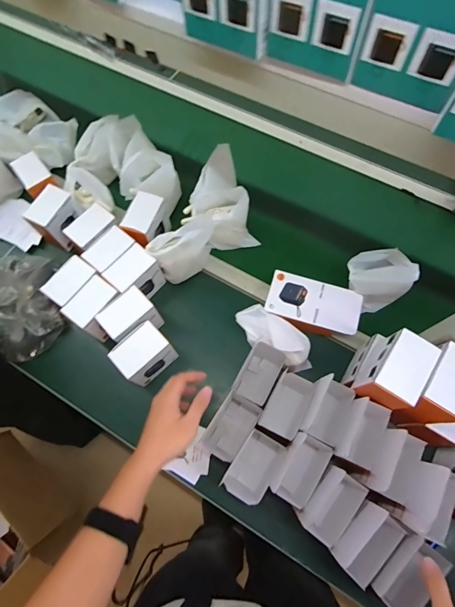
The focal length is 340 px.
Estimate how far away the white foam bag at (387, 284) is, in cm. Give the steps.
Edges: (348, 279), (419, 279)
Real size ≈ 14.6 cm
Size in the image = 419 - 348 = 71 px
Depth = focal length × real size / size in the image = 340 × 14.6 / 71 = 69.9 cm
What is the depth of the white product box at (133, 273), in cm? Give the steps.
Edges: (119, 257), (155, 293)
Real size ≈ 11.0 cm
Size in the image = √((155 - 119)² + (293 - 257)²) = 51 px
Depth = focal length × real size / size in the image = 340 × 11.0 / 51 = 73.3 cm
